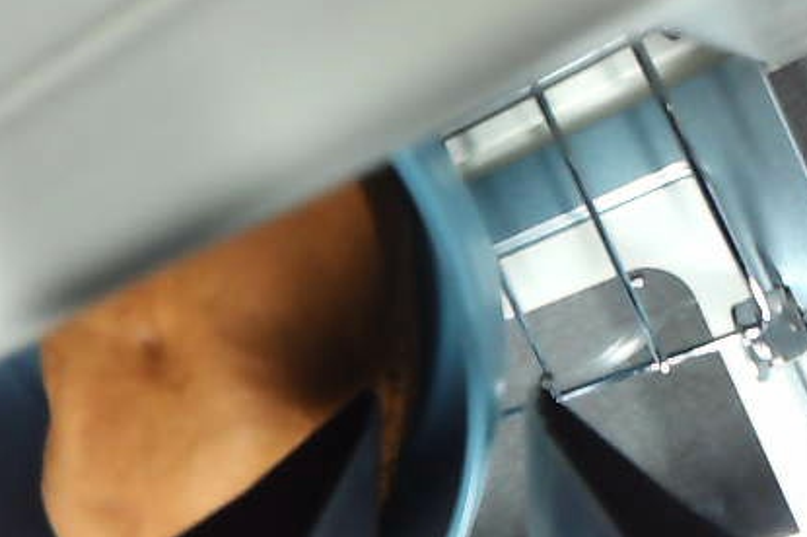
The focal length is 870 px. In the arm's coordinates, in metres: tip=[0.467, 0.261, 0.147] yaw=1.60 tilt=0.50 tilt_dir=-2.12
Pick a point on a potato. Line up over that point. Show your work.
Potato: pixel (214, 370)
Where the gripper would land: (461, 409)
Gap right in the image ≈ -0.031 m
Gap up in the image ≈ 0.007 m
Image right, in the arm's axes = (cos(yaw), sin(yaw)) = (cos(1.60), sin(1.60)) = (-0.029, 1.000)
Image up, in the arm's axes = (-sin(yaw), cos(yaw)) = (-1.000, -0.029)
Move = gap right · image right + gap up · image up = -0.031 · (-0.029, 1.000) + 0.007 · (-1.000, -0.029) = (-0.006, -0.031) m
Goal = tip + move = (0.467, 0.261) + (-0.006, -0.031) = (0.461, 0.230) m
Length of the move = √((-0.006)² + (-0.031)²) = 0.032 m
Lined up before the move (within 0.02 m)? 0.032 ≥ 0.02, so no
